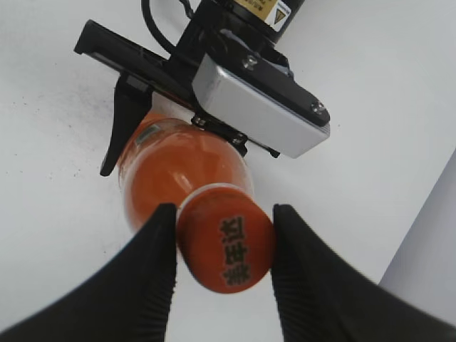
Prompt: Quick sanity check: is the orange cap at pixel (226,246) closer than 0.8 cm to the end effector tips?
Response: no

